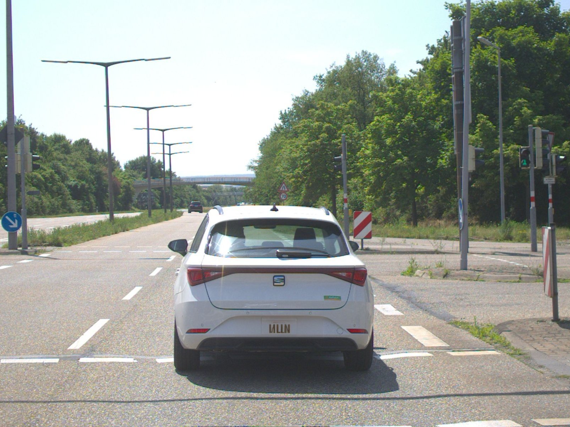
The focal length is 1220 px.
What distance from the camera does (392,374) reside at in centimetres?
1060

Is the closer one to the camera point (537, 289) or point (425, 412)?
point (425, 412)

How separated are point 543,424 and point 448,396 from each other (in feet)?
4.28

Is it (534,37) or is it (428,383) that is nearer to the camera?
(428,383)

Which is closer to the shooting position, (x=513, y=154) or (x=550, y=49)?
(x=513, y=154)

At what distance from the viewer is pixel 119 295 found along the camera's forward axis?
1892 centimetres

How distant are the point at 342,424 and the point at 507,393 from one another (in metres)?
1.91

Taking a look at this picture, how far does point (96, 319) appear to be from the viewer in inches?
600

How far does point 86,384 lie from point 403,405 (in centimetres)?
265

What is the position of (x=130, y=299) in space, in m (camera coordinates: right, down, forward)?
(-2.32, 1.29, 18.36)

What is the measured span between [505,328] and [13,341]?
5.43 metres

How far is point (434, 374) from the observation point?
10531 millimetres

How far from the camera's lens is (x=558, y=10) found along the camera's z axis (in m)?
58.5

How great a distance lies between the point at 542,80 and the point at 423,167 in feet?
22.5

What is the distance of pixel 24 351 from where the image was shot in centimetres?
1209

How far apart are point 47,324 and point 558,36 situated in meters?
46.6

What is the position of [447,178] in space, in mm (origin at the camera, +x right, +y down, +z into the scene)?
(7934, -1672, 59529)

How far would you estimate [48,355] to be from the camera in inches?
463

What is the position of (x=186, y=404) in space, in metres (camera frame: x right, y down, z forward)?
(-0.72, 1.40, 9.00)

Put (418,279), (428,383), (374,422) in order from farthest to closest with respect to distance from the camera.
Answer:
(418,279)
(428,383)
(374,422)

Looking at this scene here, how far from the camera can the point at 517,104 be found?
181 ft

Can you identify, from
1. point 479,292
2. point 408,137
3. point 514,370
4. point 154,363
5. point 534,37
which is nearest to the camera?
point 514,370

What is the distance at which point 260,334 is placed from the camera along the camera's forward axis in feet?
31.5
